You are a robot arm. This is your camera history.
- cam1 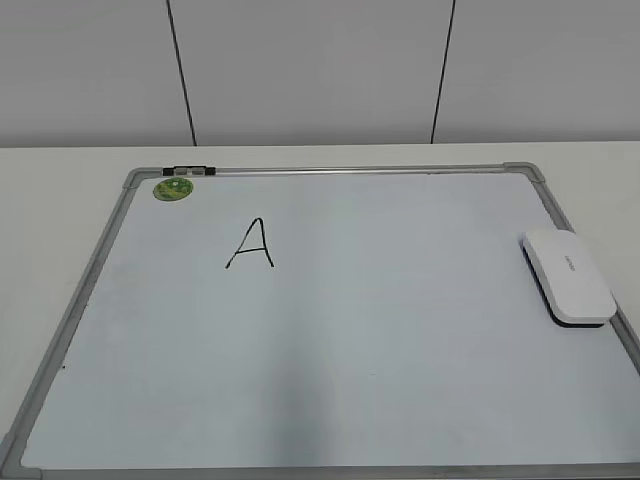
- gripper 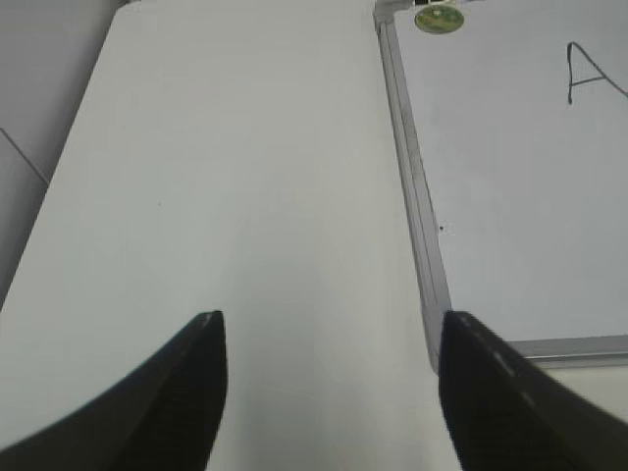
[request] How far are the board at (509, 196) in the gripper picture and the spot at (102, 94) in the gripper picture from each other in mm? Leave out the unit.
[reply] 410
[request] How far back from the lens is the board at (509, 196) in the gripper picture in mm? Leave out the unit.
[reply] 392
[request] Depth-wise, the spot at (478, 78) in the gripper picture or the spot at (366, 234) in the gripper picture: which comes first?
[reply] spot at (366, 234) in the gripper picture
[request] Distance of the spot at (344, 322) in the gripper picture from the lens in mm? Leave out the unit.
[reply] 349
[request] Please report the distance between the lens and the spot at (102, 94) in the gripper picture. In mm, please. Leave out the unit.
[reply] 504
